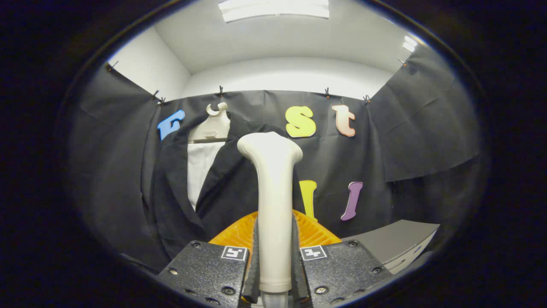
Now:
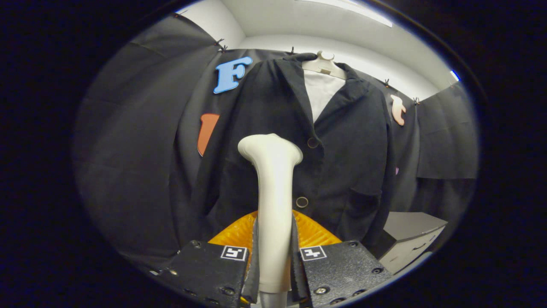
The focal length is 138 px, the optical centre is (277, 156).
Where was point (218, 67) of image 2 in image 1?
[159, 126]
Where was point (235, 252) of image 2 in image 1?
on the gripper
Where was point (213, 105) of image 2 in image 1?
hidden
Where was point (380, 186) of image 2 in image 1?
hidden
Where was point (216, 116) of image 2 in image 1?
hidden
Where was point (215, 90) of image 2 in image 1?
hidden
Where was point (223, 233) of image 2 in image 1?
on the gripper
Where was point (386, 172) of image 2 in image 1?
hidden
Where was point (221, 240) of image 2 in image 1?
on the gripper
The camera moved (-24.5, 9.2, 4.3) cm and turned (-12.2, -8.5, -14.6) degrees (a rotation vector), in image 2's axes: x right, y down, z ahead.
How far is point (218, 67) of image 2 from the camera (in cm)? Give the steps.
In image 1: (159, 126)
Lens distortion: too large to triangulate
Estimated depth ≈ 68.1 cm
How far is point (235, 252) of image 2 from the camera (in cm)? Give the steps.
In image 1: it moves with the camera, so can't triangulate
Estimated depth ≈ 5.7 cm
